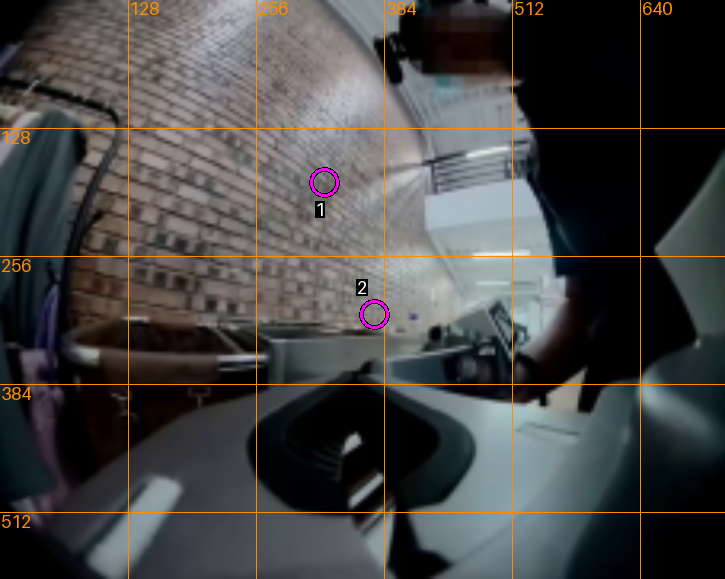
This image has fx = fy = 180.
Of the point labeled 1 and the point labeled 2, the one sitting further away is the point labeled 2.
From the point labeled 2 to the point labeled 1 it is 979 millimetres.
